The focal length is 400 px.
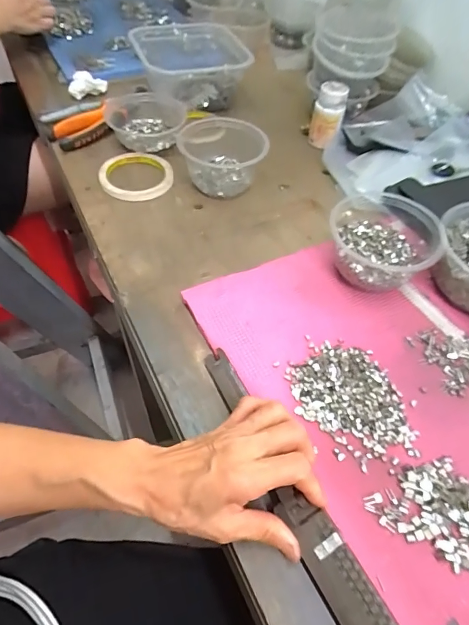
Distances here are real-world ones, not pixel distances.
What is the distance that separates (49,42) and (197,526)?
2.929ft

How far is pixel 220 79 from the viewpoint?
2.057ft

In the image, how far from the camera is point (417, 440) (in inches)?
13.35

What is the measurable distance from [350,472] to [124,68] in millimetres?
753

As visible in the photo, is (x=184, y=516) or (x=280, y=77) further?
(x=280, y=77)

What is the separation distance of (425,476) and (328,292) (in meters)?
0.20

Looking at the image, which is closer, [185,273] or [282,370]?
[282,370]

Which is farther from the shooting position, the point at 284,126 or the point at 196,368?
the point at 284,126

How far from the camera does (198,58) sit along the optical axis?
736 mm

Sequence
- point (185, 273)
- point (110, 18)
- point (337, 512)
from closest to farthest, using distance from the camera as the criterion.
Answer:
point (337, 512) → point (185, 273) → point (110, 18)

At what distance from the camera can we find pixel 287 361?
0.38 meters

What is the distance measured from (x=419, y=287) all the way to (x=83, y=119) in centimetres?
51.3

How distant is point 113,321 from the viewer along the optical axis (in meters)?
1.25

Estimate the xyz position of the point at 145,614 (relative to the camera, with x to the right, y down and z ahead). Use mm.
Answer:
(-100, 340, 448)

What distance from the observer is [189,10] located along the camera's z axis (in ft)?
2.91

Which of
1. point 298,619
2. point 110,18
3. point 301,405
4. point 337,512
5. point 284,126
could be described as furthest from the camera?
point 110,18

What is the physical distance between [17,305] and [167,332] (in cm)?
58.3

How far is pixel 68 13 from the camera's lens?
820mm

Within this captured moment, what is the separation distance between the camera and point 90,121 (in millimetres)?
578

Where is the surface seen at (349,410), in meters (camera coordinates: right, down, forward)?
(0.100, 0.085, 0.346)

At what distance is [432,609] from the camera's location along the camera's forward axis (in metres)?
0.27

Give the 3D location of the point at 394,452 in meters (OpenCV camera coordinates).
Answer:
(0.134, 0.117, 0.332)

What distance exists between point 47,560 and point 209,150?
0.57 meters
